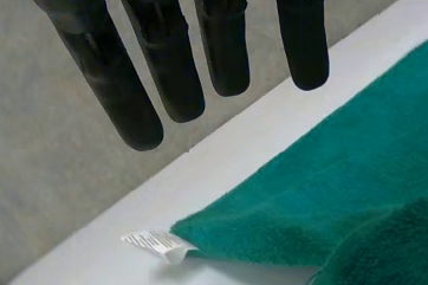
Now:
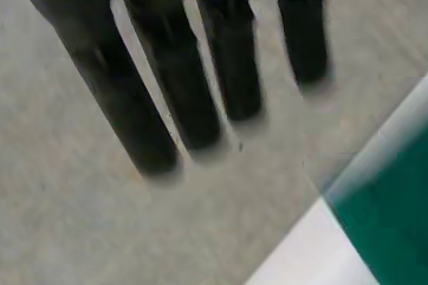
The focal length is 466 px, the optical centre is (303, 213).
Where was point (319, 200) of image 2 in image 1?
[215, 132]
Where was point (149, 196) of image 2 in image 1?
[79, 97]
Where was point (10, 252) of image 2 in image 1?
out of view
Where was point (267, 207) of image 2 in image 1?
[173, 128]
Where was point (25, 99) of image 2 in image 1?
out of view
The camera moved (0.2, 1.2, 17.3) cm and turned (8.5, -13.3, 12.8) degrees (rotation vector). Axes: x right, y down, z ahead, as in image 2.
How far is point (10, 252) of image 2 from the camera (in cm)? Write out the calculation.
Same point in image 1: out of view, so can't triangulate
Estimated depth: about 45.7 cm
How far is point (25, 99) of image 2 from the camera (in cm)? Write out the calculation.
Same point in image 1: out of view, so can't triangulate
Estimated depth: about 44.4 cm
